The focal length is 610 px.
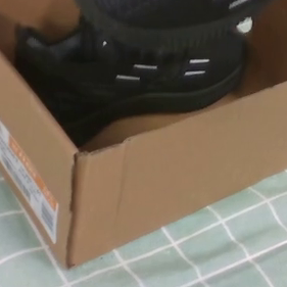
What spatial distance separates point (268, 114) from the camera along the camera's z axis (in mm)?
470

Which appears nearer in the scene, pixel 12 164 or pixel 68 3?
pixel 12 164

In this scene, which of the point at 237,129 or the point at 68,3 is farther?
the point at 68,3

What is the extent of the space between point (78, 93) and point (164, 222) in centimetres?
12.7

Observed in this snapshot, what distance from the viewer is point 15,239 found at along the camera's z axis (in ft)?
1.540

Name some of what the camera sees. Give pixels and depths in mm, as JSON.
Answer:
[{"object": "box", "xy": [210, 160], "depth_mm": 468}]

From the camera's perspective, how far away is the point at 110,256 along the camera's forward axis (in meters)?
0.471

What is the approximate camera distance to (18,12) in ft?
1.743

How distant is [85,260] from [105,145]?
0.413 feet

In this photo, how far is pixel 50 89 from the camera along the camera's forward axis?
0.495 meters

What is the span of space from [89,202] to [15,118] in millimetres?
84

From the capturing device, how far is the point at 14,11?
52.9cm

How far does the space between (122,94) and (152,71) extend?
3.4cm

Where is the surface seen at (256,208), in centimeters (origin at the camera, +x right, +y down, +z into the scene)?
(9.6, 5.6, 52.6)

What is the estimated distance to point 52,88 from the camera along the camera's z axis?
0.494m

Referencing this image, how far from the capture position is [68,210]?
40.6cm

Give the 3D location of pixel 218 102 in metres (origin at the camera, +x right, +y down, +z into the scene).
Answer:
(0.075, -0.041, 0.617)

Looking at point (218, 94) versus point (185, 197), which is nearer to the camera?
point (185, 197)
